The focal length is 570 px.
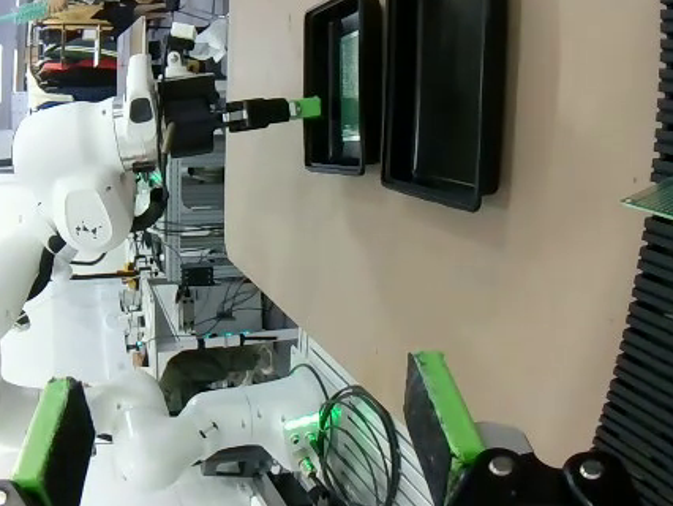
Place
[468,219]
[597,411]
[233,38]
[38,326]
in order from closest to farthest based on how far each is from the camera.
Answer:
[597,411] < [468,219] < [233,38] < [38,326]

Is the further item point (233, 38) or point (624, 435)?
point (233, 38)

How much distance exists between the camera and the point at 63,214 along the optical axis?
21.84 inches

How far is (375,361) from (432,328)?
11.4cm

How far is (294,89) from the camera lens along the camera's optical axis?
2.446ft

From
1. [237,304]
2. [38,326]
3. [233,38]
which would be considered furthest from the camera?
[237,304]

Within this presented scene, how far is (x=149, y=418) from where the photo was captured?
2.943ft

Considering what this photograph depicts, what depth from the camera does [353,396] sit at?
3.073ft

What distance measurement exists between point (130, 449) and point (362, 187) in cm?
59.7

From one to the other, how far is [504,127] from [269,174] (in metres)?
0.507

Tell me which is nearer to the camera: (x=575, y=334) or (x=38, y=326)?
(x=575, y=334)

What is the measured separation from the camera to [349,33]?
59.4 centimetres

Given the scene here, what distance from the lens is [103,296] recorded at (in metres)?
2.589

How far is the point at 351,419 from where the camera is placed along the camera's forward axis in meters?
0.955

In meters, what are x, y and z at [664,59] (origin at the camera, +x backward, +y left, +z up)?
(-0.255, -0.175, 0.098)

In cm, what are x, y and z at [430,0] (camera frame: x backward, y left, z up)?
(-46.0, -8.6, 21.6)

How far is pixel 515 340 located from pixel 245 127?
0.368 metres

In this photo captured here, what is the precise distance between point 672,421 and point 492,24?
28.0 centimetres

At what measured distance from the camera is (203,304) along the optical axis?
3279mm

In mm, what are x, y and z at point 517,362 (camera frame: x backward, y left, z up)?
(-407, -135, -81)

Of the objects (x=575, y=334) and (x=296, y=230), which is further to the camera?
(x=296, y=230)

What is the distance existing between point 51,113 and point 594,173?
53.4 centimetres

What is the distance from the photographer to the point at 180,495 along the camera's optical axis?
3.302 meters
